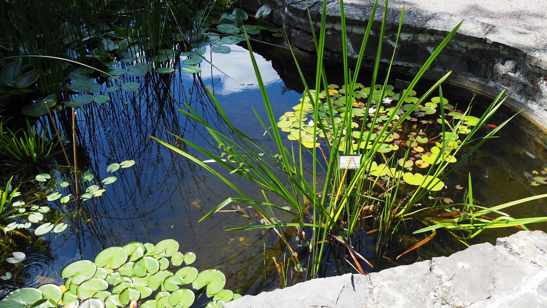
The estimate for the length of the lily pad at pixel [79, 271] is 0.13 meters.
